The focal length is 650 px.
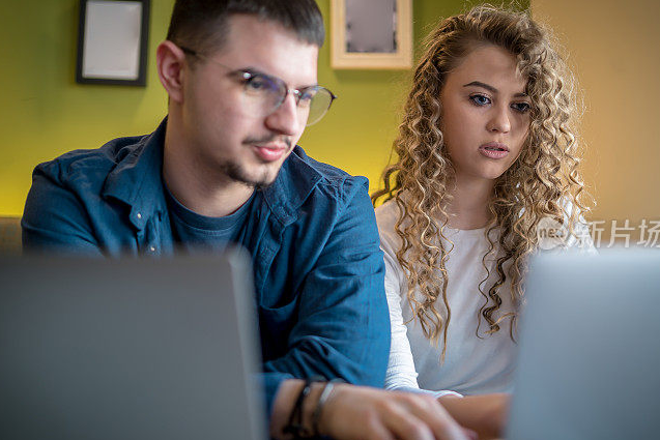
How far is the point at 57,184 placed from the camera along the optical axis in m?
1.10

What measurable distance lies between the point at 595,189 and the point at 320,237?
4.67ft

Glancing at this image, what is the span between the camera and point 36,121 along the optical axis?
2794mm

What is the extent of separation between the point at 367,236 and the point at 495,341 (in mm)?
519

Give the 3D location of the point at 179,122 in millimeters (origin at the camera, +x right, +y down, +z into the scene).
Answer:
(-271, -176, 1184)

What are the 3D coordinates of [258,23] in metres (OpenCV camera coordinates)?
(-0.12, -0.33, 1.08)

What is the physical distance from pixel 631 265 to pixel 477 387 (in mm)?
1073

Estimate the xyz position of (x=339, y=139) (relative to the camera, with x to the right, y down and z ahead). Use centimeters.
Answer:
(4, -35, 284)

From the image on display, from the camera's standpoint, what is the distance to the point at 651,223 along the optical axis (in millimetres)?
1973

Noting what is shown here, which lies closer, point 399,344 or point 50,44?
point 399,344

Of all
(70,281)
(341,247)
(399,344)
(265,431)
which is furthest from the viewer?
(399,344)

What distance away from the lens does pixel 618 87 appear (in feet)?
6.98

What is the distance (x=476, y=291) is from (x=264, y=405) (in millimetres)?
885

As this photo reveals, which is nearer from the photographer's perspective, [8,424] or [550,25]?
[8,424]

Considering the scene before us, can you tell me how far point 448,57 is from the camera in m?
1.67

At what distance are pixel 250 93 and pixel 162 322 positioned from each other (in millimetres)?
677

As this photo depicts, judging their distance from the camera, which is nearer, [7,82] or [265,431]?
[265,431]

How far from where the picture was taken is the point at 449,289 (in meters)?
1.55

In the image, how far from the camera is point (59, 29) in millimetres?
2787

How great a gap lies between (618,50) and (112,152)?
1697 millimetres

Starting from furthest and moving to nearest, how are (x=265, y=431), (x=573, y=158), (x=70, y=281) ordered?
(x=573, y=158) → (x=265, y=431) → (x=70, y=281)

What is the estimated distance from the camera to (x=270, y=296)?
1136 mm

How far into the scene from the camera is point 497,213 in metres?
1.62
